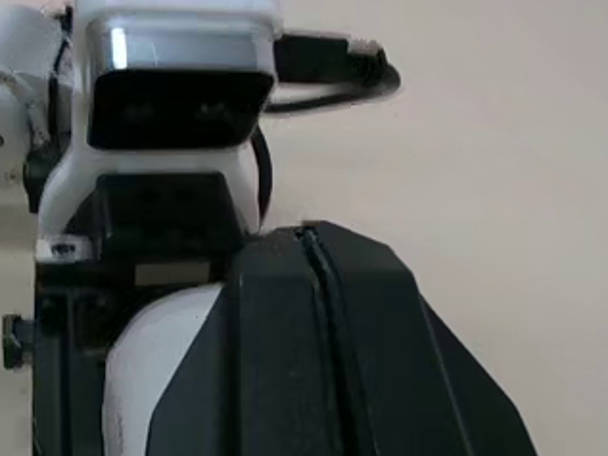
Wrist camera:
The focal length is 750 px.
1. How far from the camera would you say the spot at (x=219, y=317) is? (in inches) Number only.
2.8
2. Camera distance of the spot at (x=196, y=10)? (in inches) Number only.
6.1
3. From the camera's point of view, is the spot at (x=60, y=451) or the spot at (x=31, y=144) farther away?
spot at (x=31, y=144)
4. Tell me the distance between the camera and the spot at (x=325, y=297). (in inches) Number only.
2.9
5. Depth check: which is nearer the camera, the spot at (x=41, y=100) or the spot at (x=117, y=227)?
spot at (x=117, y=227)
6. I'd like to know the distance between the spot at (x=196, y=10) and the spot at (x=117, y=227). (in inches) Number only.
2.2
